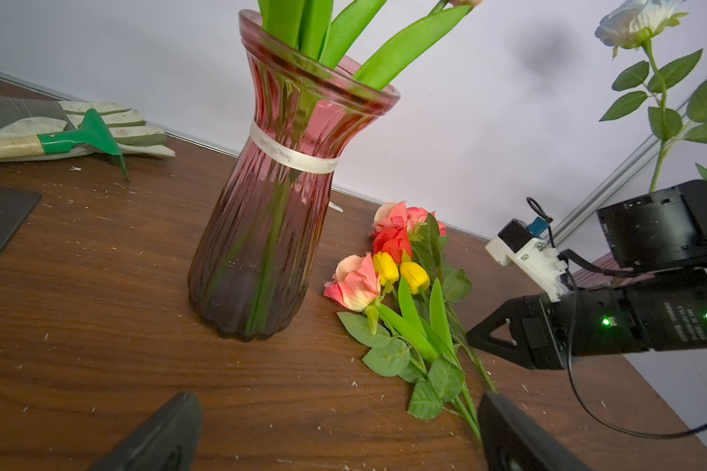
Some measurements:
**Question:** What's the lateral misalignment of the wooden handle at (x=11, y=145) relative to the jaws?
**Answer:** left by 301 mm

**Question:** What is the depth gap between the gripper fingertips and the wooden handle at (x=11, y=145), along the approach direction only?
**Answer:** 214 mm

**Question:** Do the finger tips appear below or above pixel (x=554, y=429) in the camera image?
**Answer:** above

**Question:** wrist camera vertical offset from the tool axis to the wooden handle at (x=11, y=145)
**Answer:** up by 36 mm

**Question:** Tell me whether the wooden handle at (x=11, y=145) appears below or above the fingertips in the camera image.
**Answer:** above

